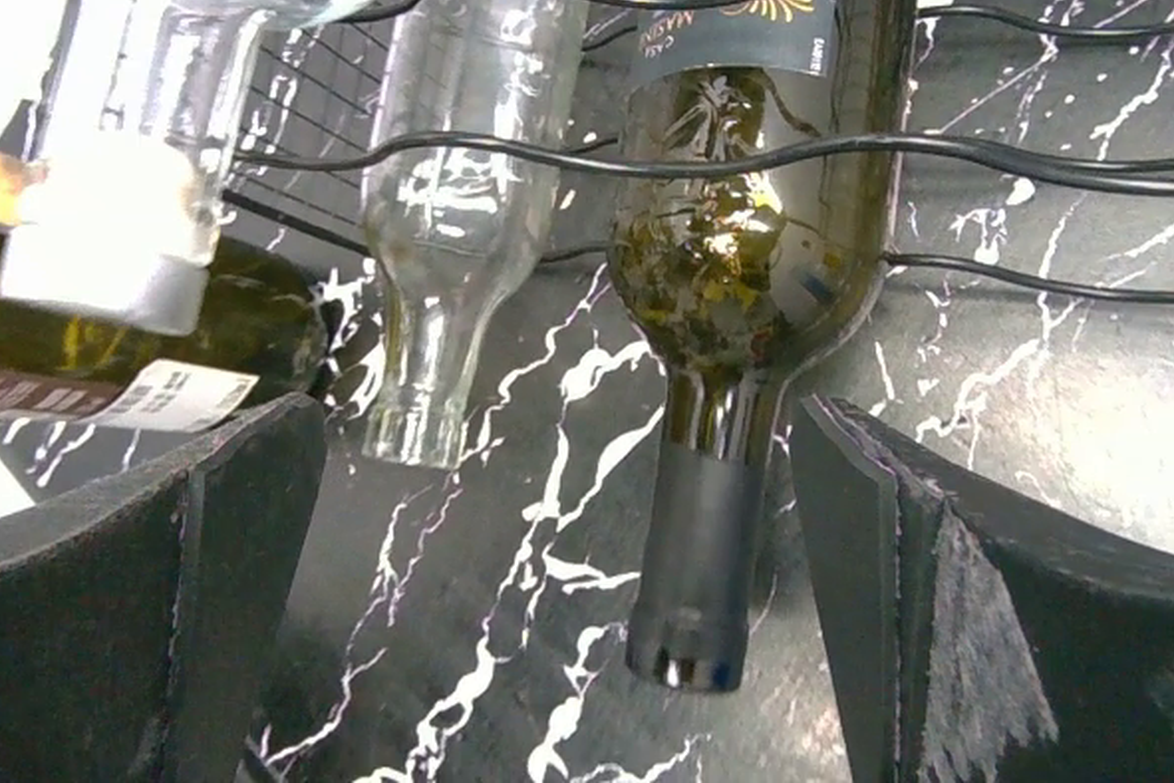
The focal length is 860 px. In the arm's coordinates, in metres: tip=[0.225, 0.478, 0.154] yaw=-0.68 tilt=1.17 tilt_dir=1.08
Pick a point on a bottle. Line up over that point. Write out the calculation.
Bottle: at (745, 267)
Spot straight below the gripper: (685, 452)
Offset right in the picture ≈ 0.019 m
Offset up in the picture ≈ 0.043 m
Picture right, in the arm's axes = (cos(yaw), sin(yaw)) = (cos(-0.68), sin(-0.68)) = (0.778, -0.629)
Picture up, in the arm's axes = (-sin(yaw), cos(yaw)) = (0.629, 0.778)
Move = offset right × picture right + offset up × picture up = 0.019 × (0.778, -0.629) + 0.043 × (0.629, 0.778) = (0.042, 0.022) m
Goal = tip + move = (0.225, 0.478) + (0.042, 0.022) = (0.267, 0.500) m
Distance to move = √(0.042² + 0.022²) = 0.047 m
Lined up to begin with (within 0.02 m)? 0.047 ≥ 0.02, so no
